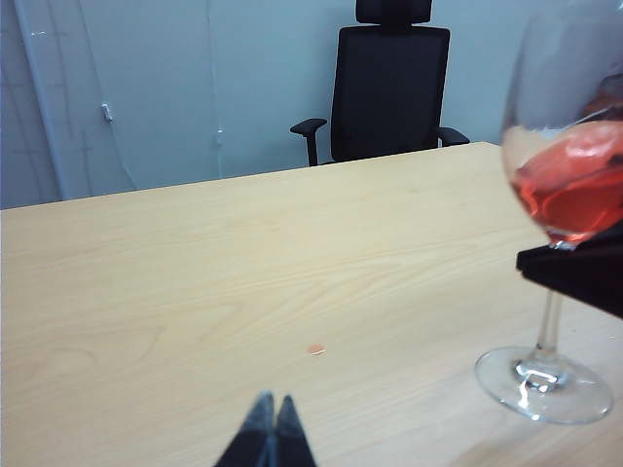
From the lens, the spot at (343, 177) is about 76 cm away.
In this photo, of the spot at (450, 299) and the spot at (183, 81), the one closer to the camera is the spot at (450, 299).
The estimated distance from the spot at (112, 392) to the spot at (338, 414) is 16 cm.
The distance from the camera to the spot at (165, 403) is 31 cm.
